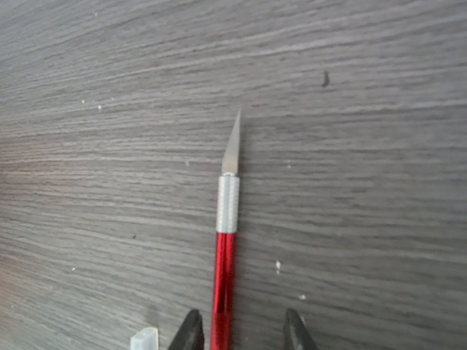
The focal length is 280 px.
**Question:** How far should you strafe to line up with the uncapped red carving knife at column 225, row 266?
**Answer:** left by 0.9 cm

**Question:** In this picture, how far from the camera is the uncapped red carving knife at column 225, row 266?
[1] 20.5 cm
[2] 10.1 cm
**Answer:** 2

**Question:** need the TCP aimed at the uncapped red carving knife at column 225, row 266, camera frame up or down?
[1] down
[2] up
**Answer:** 2

